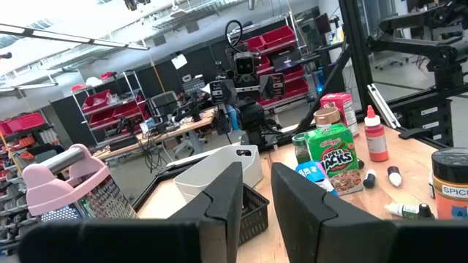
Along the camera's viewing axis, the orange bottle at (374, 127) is 0.48 metres out.
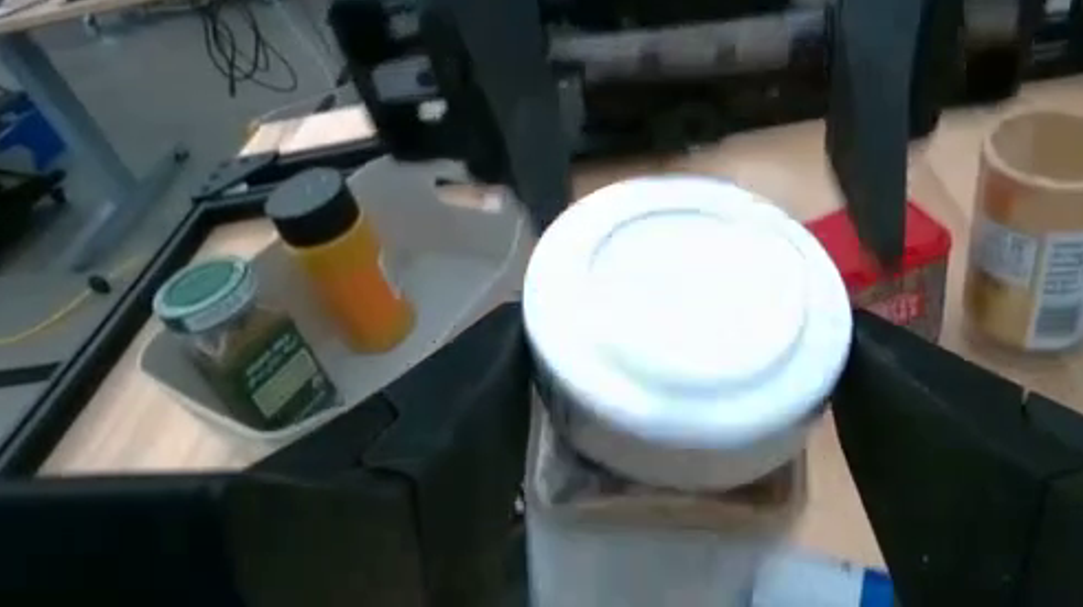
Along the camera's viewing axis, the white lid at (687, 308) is 0.10 metres out.
